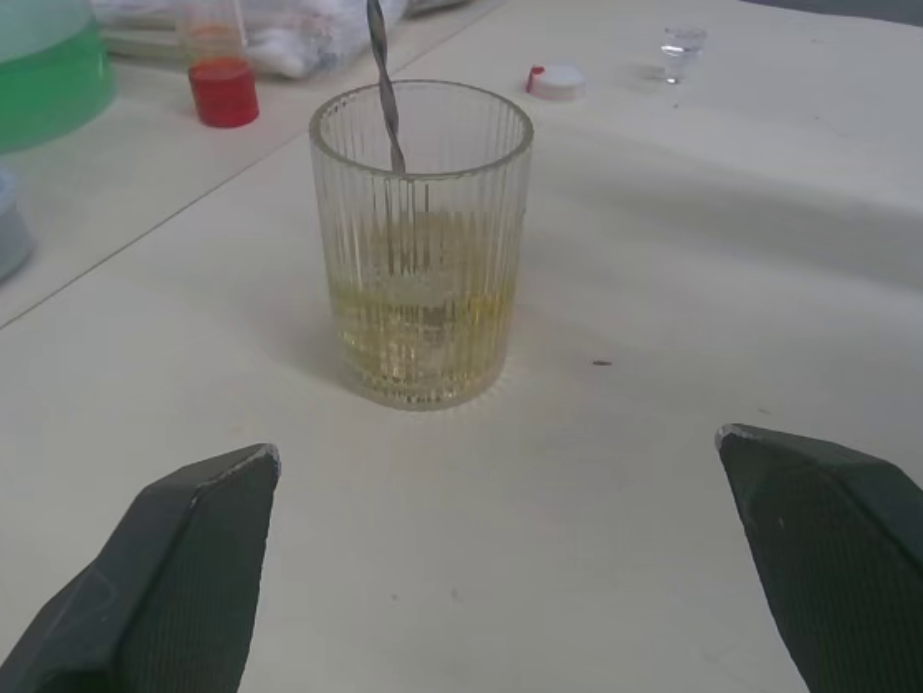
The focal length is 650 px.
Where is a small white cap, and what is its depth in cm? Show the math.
Position in the image: (556, 81)
Edges: (526, 82), (584, 82)
Apparent size = 584 - 526 = 58 px
True size: about 3.8 cm
Distance from the camera = focal length * true size / apparent size = 650 * 3.8 / 58 = 42.6 cm
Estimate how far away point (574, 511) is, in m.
0.205
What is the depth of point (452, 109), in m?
0.218
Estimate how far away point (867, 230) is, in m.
0.317
